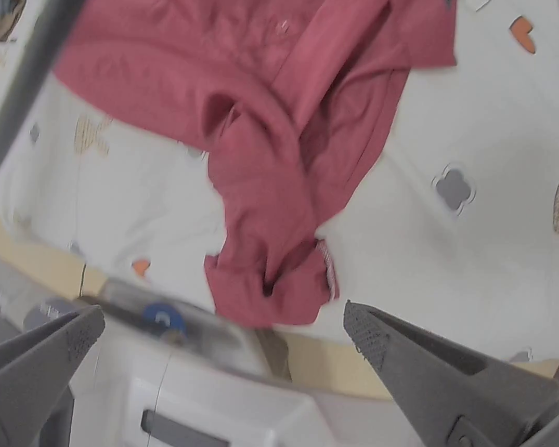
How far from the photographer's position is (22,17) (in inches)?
11.83

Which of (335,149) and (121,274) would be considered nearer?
(335,149)

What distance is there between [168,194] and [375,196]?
225 millimetres

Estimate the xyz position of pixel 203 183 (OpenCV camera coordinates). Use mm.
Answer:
(-83, -43, 285)

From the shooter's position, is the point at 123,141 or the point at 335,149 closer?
the point at 335,149

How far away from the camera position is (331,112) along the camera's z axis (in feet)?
0.737

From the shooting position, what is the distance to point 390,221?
0.260 meters

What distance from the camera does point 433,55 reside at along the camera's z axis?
0.666 feet

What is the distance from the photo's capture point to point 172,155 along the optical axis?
28.7 centimetres

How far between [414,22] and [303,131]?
149 mm

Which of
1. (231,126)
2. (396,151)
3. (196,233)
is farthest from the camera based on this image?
(196,233)

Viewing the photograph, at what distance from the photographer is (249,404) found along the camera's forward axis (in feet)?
0.714

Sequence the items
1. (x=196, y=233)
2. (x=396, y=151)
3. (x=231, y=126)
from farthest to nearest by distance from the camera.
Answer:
1. (x=196, y=233)
2. (x=396, y=151)
3. (x=231, y=126)

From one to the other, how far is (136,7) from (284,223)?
29.2 centimetres

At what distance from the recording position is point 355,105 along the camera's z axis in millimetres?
221

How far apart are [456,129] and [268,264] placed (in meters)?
0.220

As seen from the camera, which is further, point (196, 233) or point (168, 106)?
point (196, 233)

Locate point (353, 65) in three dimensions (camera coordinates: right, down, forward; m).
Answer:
(0.071, -0.137, 0.215)

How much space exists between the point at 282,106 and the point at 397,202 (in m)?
0.142

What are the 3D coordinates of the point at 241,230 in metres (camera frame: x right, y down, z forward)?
(-0.032, 0.006, 0.227)

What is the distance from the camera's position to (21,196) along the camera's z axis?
35.5 centimetres

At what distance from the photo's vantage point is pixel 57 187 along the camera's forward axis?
33.2cm

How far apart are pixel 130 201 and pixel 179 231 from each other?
0.080m
